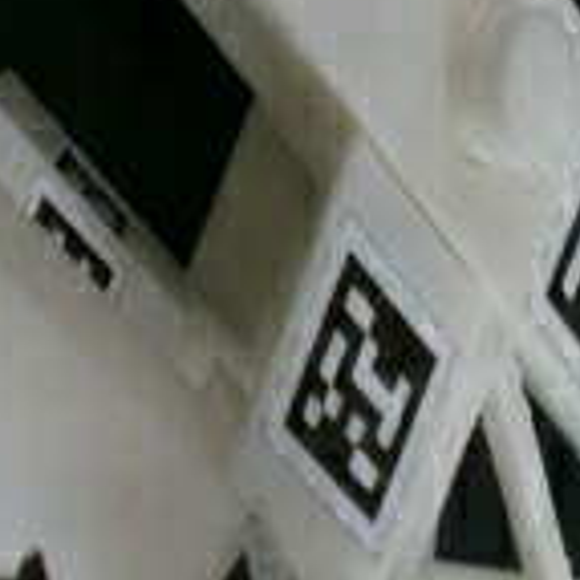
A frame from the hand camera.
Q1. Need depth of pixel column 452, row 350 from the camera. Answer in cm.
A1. 10.9

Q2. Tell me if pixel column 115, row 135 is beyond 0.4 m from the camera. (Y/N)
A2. N

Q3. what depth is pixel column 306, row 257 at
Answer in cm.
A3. 10.3

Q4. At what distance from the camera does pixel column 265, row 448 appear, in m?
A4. 0.104

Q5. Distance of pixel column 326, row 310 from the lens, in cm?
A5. 10.3

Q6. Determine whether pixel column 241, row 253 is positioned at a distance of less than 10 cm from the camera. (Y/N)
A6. N

